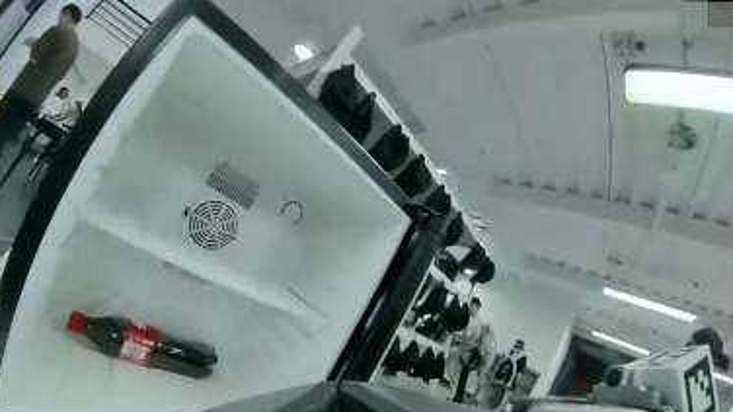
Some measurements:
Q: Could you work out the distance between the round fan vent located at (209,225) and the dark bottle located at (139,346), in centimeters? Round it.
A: 21 cm
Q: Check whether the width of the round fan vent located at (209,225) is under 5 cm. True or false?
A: False
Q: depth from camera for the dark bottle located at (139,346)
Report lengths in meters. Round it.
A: Depth: 0.37 m.
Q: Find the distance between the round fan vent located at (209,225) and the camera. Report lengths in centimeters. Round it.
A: That's 44 cm.
